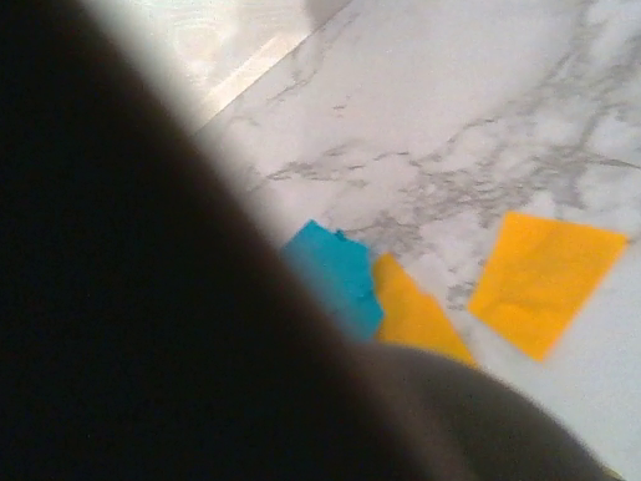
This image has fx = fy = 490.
Prompt: What is the depth value of the spot at pixel column 229, row 147 in cm? Roughly is fine. Write numbers in words.
Response: Thirty-three centimetres.

Prompt: Check whether the distance from the camera to the spot at pixel column 264, row 143 exceeds 50 centimetres. Write 1 for yes and 0 for no.
Response: 0

Prompt: Would the spot at pixel column 580, row 31 be farther from the viewpoint than the spot at pixel column 591, row 329? Write 1 for yes and 0 for no.
Response: 1

Prompt: Tell me how far into the scene the spot at pixel column 564, row 117 sits, measured from the camera. Measure in cm. Roughly is fine. Write numbers in words.
Response: Twenty-two centimetres.

Prompt: How far is the spot at pixel column 420, row 211 located from the spot at pixel column 161, row 20 in cm? Roughly is fine. Write numbers in words.
Response: Eighteen centimetres.

Prompt: distance from camera to the spot at pixel column 161, row 20 in cm? Roughly is fine. Write numbers in words.
Response: Twenty-seven centimetres.

Prompt: the depth at the spot at pixel column 420, row 211 in cm? Roughly is fine. Write numbers in words.
Response: Twenty-five centimetres.

